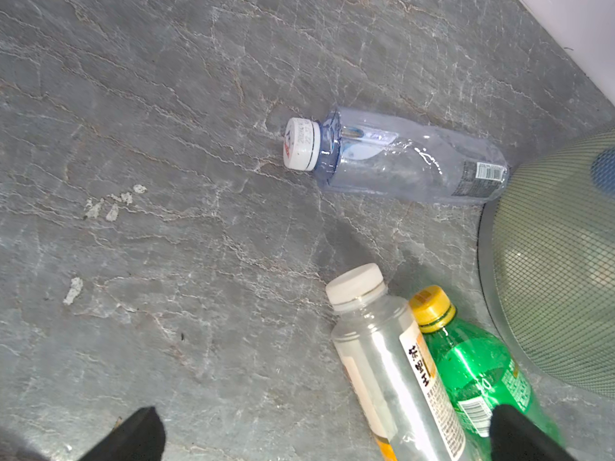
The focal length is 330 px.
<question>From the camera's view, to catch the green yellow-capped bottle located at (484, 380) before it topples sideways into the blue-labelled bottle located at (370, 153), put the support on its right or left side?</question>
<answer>Left.</answer>
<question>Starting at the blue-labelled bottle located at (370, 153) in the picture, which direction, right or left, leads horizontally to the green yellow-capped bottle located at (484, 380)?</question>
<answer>Right.</answer>
